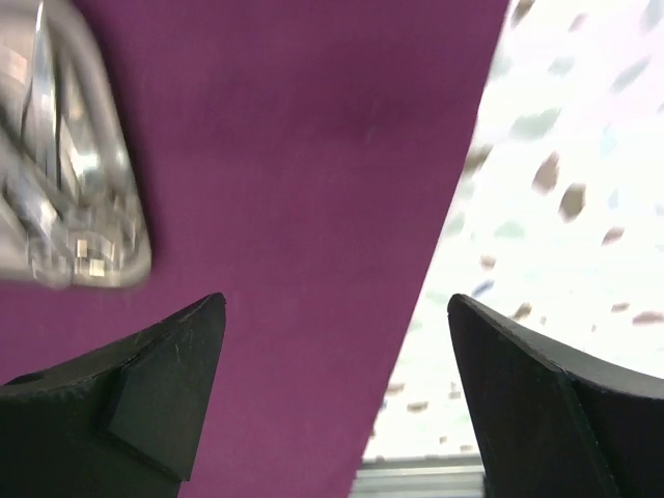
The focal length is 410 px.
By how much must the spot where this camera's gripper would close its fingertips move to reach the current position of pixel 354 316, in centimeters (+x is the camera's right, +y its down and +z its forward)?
(1.0, 2.1, 11.2)

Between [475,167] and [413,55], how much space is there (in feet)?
0.205

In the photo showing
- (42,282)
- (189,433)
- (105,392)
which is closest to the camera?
(105,392)

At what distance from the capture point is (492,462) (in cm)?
10.8

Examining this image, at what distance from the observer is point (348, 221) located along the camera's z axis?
219 mm

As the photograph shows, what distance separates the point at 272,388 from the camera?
31.4cm

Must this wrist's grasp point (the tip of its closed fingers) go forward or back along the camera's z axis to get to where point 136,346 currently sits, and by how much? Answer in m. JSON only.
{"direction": "back", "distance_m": 0.056}

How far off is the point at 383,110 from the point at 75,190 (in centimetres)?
15.6

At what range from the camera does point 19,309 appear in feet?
0.916

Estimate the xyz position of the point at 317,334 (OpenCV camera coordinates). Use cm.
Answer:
(-1.5, 5.3, 27.3)

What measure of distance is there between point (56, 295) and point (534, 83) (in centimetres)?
30.5

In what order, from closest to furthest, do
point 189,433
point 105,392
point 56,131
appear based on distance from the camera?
point 105,392, point 189,433, point 56,131

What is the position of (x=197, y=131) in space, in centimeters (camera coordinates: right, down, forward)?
(-6.8, -5.9, 19.4)

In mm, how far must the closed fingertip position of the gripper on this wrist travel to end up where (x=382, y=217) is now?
81

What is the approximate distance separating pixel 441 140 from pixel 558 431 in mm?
145

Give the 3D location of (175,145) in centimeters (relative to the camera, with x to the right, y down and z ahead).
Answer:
(-8.1, -5.4, 19.9)

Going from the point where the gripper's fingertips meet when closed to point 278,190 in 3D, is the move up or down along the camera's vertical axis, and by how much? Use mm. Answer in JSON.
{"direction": "up", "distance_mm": 51}

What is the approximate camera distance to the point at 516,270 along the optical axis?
237mm

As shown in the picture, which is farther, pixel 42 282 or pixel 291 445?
pixel 291 445

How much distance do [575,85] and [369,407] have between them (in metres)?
0.254

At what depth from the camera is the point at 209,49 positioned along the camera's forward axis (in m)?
0.172

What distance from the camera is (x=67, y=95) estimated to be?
17.7cm

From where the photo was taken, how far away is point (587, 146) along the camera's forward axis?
191mm

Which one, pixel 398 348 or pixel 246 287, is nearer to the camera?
pixel 246 287

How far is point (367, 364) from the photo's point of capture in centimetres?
28.9

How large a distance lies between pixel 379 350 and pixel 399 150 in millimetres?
142

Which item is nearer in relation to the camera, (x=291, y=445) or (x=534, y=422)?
(x=534, y=422)
